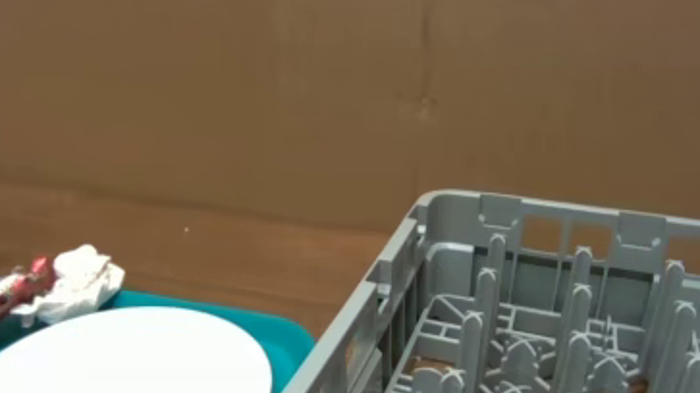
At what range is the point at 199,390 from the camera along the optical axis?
393mm

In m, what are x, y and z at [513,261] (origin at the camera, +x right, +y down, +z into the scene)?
(0.122, 0.049, 0.470)

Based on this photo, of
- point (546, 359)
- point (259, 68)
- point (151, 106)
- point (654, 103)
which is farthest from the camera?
point (151, 106)

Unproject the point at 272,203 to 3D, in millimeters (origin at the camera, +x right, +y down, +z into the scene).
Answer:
(-86, 8, 696)

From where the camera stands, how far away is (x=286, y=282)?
55.6cm

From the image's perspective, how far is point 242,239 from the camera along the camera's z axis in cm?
64.3

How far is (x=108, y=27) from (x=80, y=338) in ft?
1.29

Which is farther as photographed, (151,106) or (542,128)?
(151,106)

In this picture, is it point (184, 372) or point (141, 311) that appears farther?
point (141, 311)

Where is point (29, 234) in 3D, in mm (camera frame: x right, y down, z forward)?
(-338, 40, 644)

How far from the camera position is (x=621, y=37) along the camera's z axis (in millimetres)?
542

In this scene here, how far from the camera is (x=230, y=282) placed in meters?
0.55

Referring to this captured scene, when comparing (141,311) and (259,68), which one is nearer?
(141,311)

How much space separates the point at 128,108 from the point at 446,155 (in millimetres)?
366

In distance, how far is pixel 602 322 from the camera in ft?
1.50

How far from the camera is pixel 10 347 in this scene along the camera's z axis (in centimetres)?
40.2

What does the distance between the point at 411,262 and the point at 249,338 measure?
122 millimetres

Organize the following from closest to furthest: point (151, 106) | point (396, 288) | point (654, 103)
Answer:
1. point (396, 288)
2. point (654, 103)
3. point (151, 106)

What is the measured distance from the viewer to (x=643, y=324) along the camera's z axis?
0.45 m

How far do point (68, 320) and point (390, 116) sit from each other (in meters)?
0.35

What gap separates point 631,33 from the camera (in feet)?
1.76

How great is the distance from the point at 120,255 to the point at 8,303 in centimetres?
16.8

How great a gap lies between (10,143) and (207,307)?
19.01 inches
